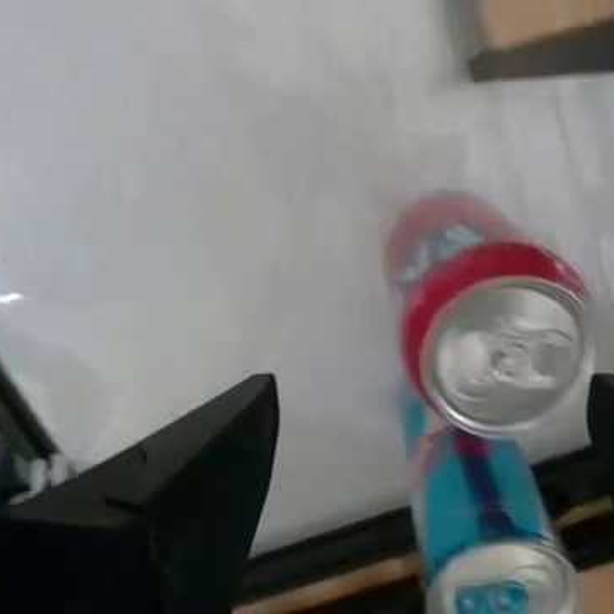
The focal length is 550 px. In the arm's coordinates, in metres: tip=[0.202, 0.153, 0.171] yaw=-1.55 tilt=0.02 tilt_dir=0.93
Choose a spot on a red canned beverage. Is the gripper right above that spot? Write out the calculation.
Red canned beverage: at (497, 335)
Spot straight below the gripper: (425, 294)
Error right in the image: about 0.022 m
Error up in the image: about -0.011 m
Image right, in the arm's axes = (cos(yaw), sin(yaw)) = (cos(-1.55), sin(-1.55)) = (0.021, -1.000)
Image up, in the arm's axes = (-sin(yaw), cos(yaw)) = (1.000, 0.021)
Move = error right * image right + error up * image up = 0.022 * (0.021, -1.000) + (-0.011) * (1.000, 0.021) = (-0.011, -0.022) m
New position = tip + move = (0.202, 0.153) + (-0.011, -0.022) = (0.191, 0.131) m
Distance to move = sqrt((-0.011)^2 + (-0.022)^2) = 0.025 m
Lined up (within 0.02 m)? 0.025 >= 0.02, so no
